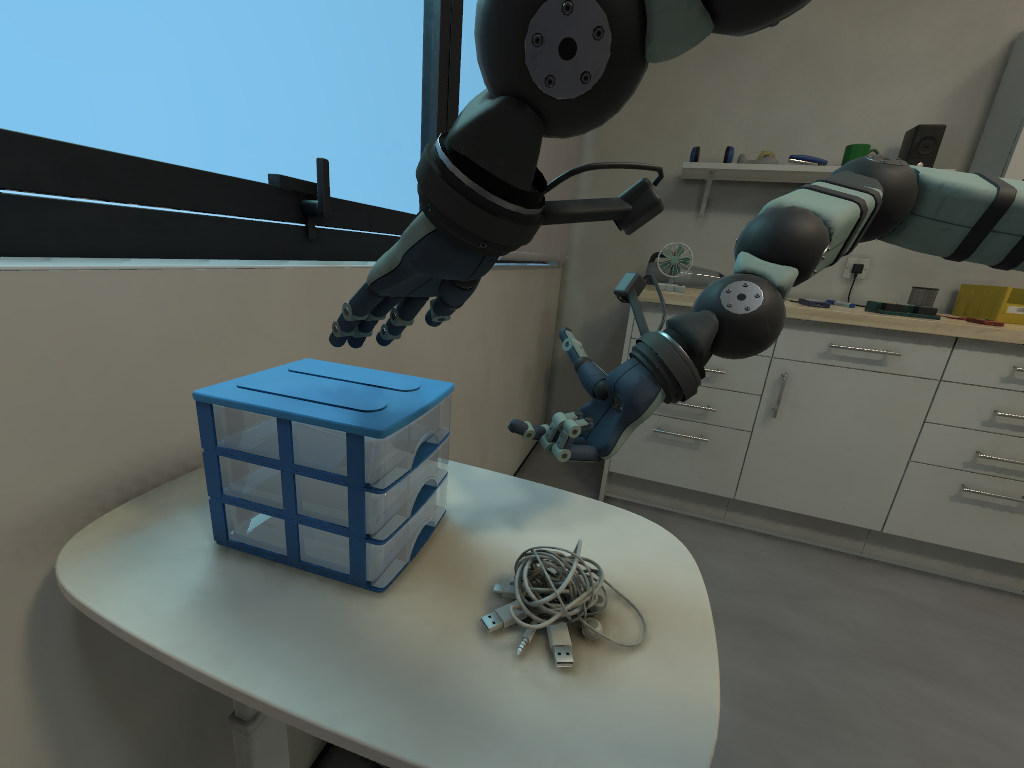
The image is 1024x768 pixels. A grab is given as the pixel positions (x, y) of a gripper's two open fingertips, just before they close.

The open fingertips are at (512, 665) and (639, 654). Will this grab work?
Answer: No

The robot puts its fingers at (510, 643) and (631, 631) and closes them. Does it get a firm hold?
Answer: No

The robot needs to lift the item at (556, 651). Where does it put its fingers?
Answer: [[502, 589], [614, 597]]

